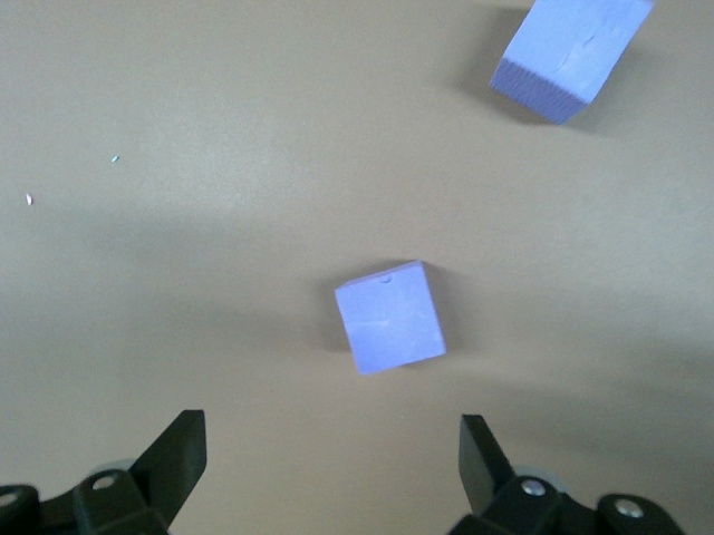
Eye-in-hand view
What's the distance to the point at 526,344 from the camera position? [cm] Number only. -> 32.7
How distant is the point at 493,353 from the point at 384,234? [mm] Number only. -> 124
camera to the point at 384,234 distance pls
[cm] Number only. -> 33.4
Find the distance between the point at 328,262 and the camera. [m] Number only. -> 0.342
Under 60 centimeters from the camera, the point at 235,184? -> yep
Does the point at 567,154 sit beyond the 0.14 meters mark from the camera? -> yep
